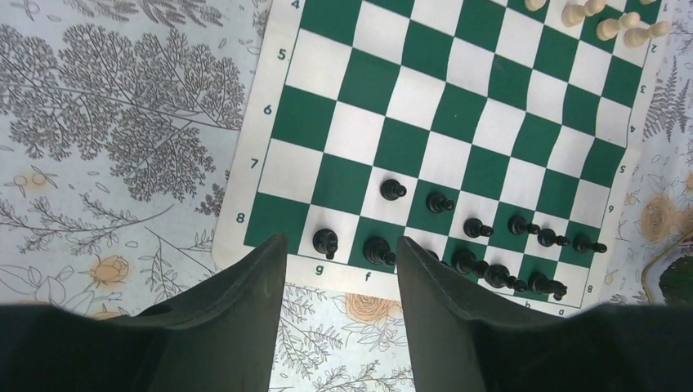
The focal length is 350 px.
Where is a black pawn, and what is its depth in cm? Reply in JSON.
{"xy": [439, 204], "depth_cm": 25.8}
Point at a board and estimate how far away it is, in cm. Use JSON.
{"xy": [460, 98], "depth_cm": 26.6}
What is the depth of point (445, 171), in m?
0.269
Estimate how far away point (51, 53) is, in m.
0.202
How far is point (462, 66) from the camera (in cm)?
26.5
